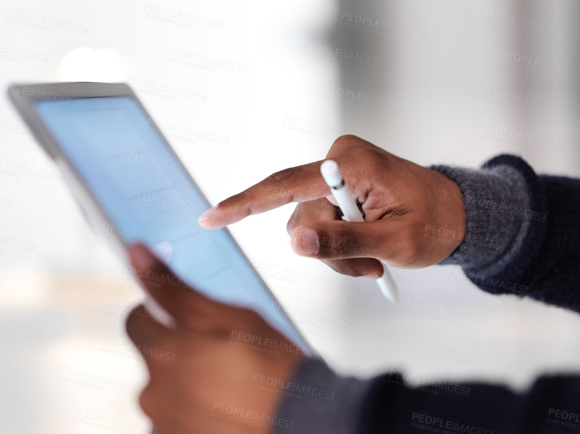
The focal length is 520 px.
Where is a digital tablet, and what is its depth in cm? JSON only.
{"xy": [141, 189], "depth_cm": 33.7}
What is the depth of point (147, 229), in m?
0.329
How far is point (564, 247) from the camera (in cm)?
34.7
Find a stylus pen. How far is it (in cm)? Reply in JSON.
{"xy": [353, 215], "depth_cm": 32.2}
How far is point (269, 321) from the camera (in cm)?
36.3
